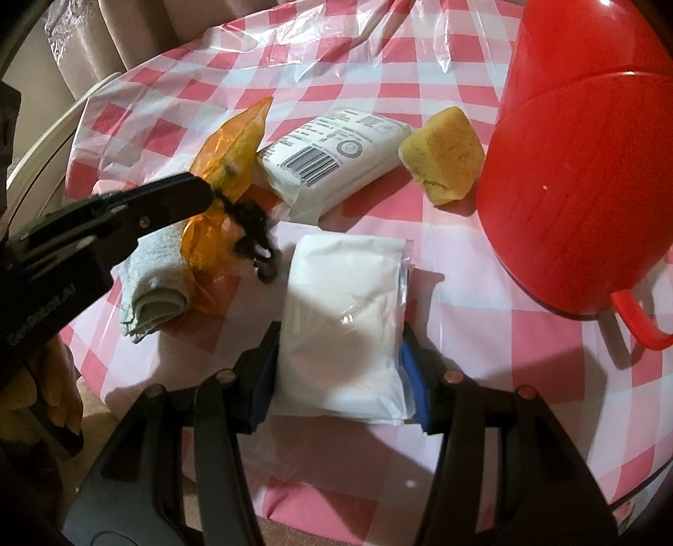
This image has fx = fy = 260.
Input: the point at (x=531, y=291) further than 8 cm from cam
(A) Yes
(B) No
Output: A
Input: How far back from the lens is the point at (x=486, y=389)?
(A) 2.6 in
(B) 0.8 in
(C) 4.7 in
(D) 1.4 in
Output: A
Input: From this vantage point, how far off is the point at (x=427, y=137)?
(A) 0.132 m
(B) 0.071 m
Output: A
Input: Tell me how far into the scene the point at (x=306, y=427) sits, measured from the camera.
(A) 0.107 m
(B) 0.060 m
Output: A
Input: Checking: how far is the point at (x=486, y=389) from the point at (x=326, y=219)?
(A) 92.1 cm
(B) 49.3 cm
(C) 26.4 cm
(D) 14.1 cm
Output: D
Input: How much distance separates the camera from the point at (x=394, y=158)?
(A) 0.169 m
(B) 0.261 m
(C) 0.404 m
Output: A
